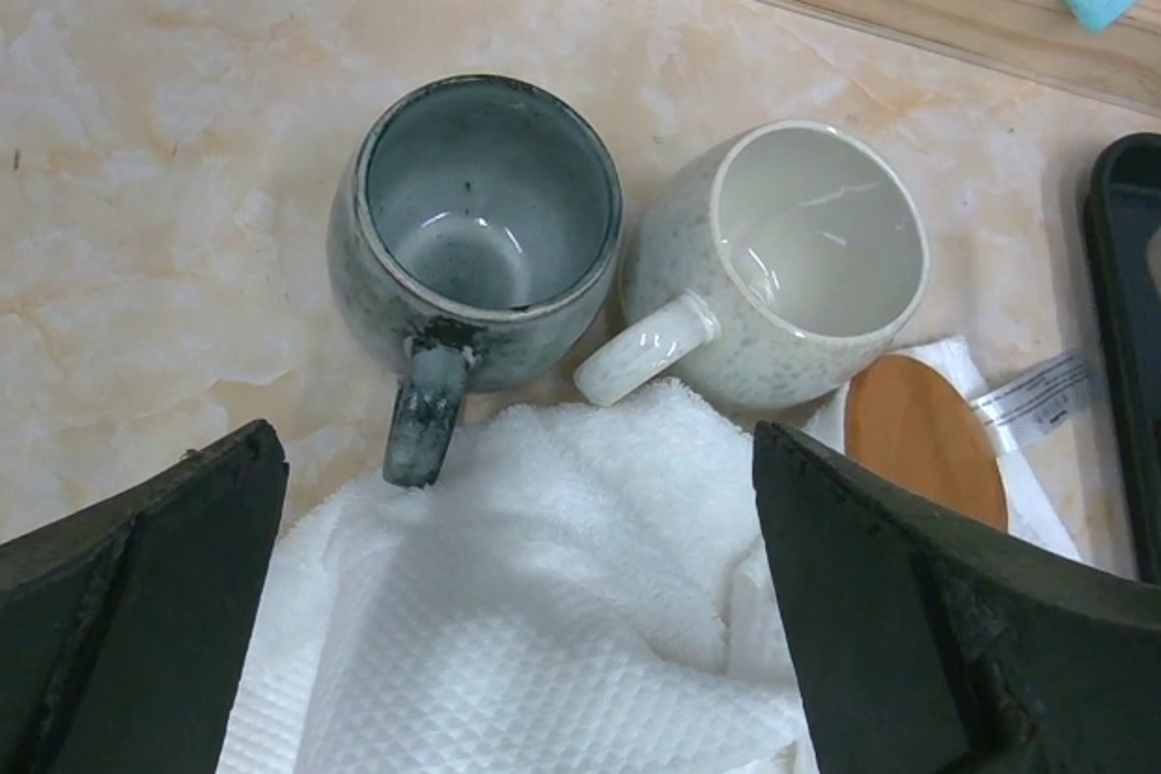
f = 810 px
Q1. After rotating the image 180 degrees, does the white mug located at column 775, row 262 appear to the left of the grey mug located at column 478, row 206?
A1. Yes

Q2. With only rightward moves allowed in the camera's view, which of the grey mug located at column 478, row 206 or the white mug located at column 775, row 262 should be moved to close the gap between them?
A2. The grey mug

